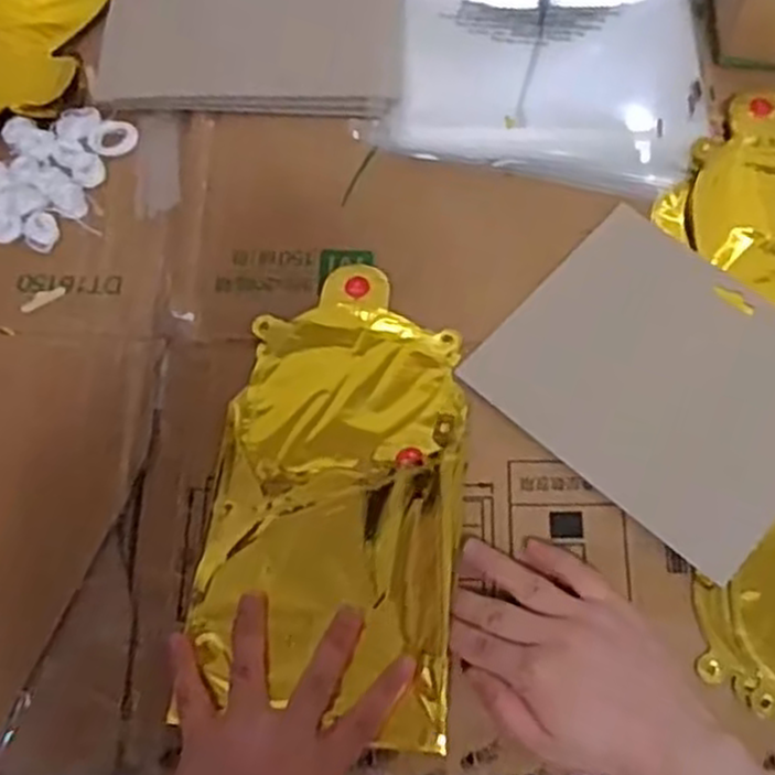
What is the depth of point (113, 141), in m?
0.56
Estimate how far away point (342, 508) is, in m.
0.47
